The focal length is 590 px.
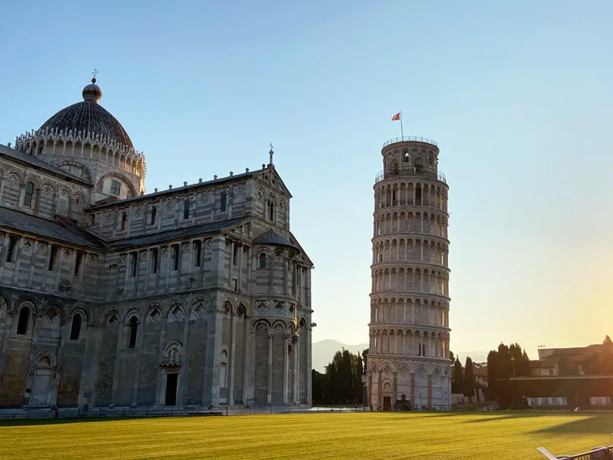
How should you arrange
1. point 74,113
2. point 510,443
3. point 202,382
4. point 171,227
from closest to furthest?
point 510,443 < point 202,382 < point 171,227 < point 74,113

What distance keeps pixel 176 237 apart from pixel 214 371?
1046cm

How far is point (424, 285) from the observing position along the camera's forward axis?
74675mm

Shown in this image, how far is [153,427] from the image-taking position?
76.4 feet

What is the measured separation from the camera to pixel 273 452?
14698mm

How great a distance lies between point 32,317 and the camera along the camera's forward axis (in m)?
41.9

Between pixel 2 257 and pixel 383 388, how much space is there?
46.7 meters

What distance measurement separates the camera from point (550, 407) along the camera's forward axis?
64.4 metres

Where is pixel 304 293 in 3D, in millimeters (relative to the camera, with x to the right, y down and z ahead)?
(-114, 5251, 48686)

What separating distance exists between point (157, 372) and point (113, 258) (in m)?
10.6

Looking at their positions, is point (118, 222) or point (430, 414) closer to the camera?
point (430, 414)

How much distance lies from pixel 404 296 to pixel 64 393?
42856 millimetres

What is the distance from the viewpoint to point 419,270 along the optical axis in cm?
7469

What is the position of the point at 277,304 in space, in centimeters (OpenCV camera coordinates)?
(-210, 546, 4353)

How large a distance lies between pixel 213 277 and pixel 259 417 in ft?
39.4

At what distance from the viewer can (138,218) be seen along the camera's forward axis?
5005 centimetres

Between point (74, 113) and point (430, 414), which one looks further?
point (74, 113)

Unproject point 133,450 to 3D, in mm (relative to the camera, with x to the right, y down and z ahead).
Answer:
(-4264, 5436, 14756)

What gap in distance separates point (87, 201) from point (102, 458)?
146ft

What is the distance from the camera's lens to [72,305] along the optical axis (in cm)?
4443

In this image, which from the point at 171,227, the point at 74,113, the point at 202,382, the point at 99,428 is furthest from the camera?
the point at 74,113

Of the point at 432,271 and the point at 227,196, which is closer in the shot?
the point at 227,196

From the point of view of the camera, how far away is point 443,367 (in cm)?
7360
